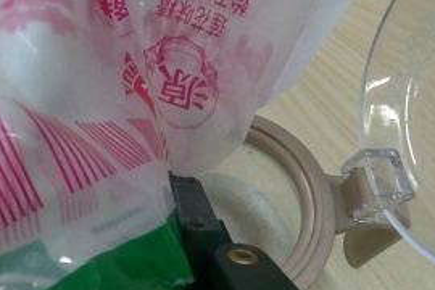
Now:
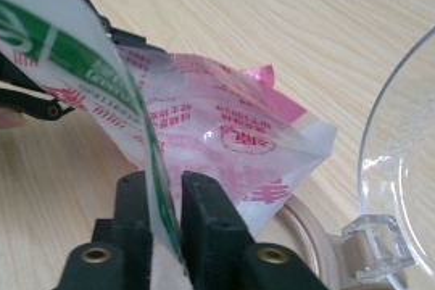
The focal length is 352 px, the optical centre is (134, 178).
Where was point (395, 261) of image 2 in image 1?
[395, 197]
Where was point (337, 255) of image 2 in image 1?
[335, 195]
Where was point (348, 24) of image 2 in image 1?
out of view
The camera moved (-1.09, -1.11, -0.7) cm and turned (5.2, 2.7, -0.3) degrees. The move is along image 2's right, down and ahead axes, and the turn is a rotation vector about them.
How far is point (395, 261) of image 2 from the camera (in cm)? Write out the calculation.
In image 1: (395, 197)
Lens distortion: small
Without the rotation = (395, 197) rotated by (-5.2, -2.7, 0.3) degrees = (372, 229)
Disparity in y = 229 − 261 = -32 px
Pixels from centre = 229 − 178 = 51 px
Depth = (focal length × move down − pixels from centre × move ahead) / disparity = (352 × (-1.11) − 51 × (-0.7)) / (-32) = (-390.72 − (-35.7)) / (-32) = -355.02 / (-32) = 11.1 cm
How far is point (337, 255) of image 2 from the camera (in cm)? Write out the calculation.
In image 1: (335, 195)
Lens distortion: small
Without the rotation = (335, 195) rotated by (-5.2, -2.7, 0.3) degrees = (315, 227)
Disparity in y = 227 − 255 = -28 px
Pixels from centre = 227 − 178 = 49 px
Depth = (focal length × move down − pixels from centre × move ahead) / disparity = (352 × (-1.11) − 49 × (-0.7)) / (-28) = (-390.72 − (-34.3)) / (-28) = -356.42 / (-28) = 12.7 cm
